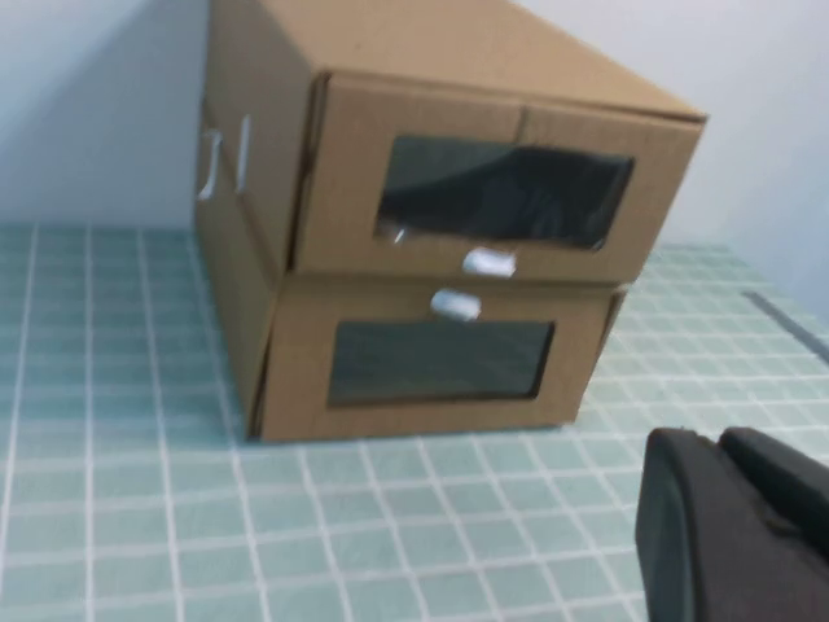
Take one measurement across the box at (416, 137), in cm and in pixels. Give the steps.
Real size ~ 35.6 cm
Endpoints: (221, 132), (693, 146)
Size in pixels = sqrt((693 - 221)**2 + (146 - 132)**2) = 472 px
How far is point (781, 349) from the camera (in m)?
0.867
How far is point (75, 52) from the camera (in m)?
0.675
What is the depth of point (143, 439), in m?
0.541
